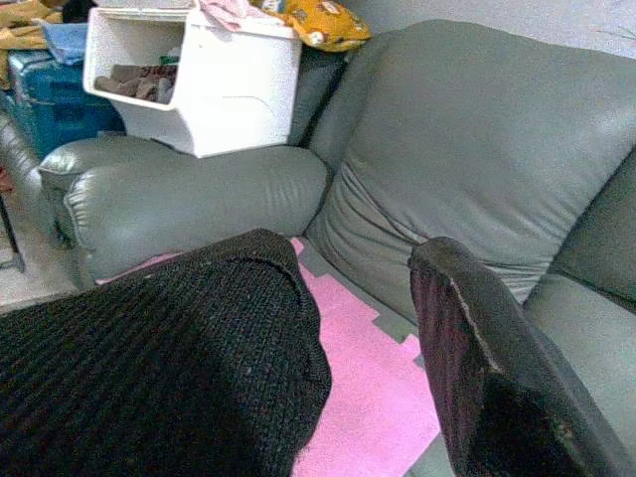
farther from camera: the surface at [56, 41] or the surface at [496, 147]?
The surface at [56, 41] is farther.

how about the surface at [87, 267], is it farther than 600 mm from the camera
Yes

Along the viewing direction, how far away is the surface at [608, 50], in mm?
729 mm.

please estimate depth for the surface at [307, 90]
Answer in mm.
It's roughly 1053 mm from the lens.

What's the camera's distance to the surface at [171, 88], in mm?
It's roughly 878 mm from the lens.

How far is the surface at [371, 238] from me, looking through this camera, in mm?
It's about 834 mm away.

